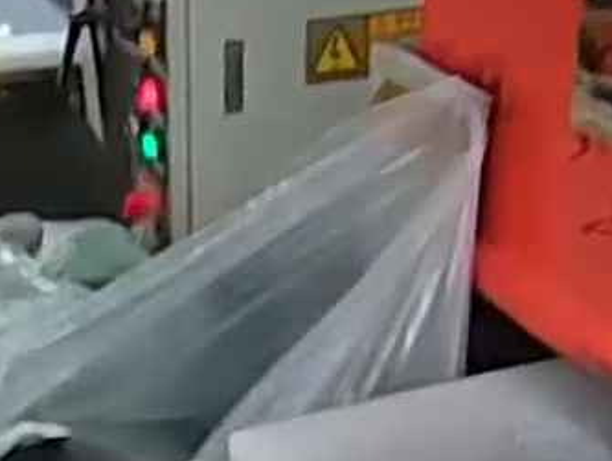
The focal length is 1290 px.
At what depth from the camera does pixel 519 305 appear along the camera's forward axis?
964mm

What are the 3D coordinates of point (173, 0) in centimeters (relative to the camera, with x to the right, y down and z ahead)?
(-13.9, -24.2, 135.0)

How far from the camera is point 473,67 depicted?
3.214 feet

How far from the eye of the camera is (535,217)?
0.94m

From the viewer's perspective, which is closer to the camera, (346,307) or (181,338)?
(346,307)

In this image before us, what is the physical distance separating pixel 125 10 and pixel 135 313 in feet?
1.78

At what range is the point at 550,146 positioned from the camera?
913 mm

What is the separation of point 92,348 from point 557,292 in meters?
0.35

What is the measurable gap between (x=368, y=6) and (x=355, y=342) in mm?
516

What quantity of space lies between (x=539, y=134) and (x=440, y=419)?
214 millimetres

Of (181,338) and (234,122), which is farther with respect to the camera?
(234,122)

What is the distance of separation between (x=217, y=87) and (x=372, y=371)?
20.82 inches

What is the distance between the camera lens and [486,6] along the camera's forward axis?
0.95 m

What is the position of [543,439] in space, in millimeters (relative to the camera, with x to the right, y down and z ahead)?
(157, 138, 864)

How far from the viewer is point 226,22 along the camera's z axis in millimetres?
1372

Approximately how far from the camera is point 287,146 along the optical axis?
145.1 cm

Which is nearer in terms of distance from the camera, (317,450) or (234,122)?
(317,450)

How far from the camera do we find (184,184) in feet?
4.71

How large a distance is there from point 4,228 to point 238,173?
17.58 inches

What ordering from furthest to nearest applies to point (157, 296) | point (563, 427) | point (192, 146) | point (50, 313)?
point (192, 146)
point (50, 313)
point (157, 296)
point (563, 427)

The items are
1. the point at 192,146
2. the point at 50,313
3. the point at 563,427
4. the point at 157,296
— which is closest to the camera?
the point at 563,427

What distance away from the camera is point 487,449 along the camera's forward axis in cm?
86.4

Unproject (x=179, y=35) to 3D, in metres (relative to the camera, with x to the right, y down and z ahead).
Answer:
(-0.135, -0.207, 1.368)
